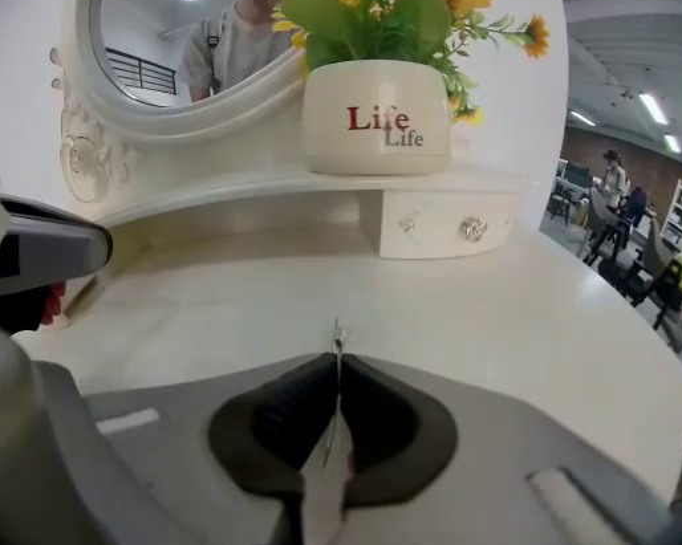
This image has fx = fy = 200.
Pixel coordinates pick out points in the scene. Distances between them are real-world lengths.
* **the point at <293, 353> to the point at <518, 206> straight line:** 10.1 inches.
* **farthest of the point at <439, 92> and the point at <441, 255>:** The point at <441, 255>.
* **more distant of the point at <248, 314> / the point at <413, 159>:** The point at <248, 314>.
* **the point at <518, 206> depth estimate:** 6.5 inches.
